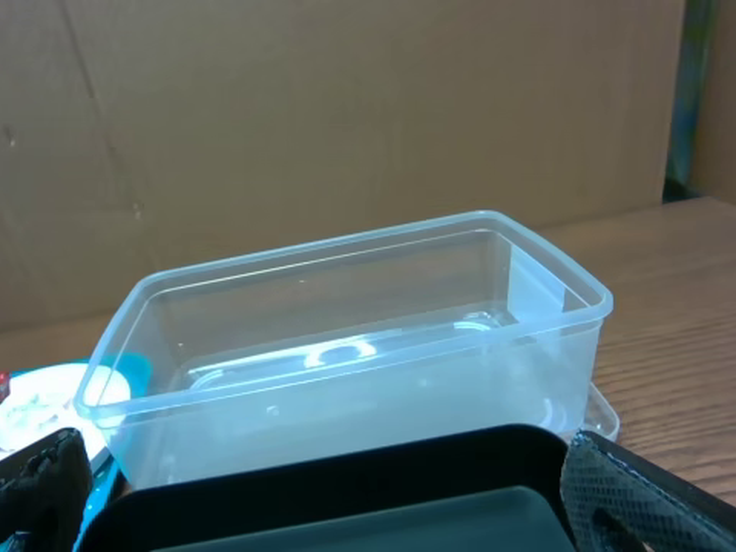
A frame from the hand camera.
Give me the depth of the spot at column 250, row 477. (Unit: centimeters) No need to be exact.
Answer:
28 centimeters
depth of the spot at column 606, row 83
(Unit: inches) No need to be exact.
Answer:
24 inches
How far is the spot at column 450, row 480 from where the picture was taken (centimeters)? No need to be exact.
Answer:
30 centimeters
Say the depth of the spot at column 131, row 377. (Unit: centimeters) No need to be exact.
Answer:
33 centimeters
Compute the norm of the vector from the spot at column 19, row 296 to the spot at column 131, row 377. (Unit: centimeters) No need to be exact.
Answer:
37 centimeters
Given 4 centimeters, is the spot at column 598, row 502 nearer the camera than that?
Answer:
no
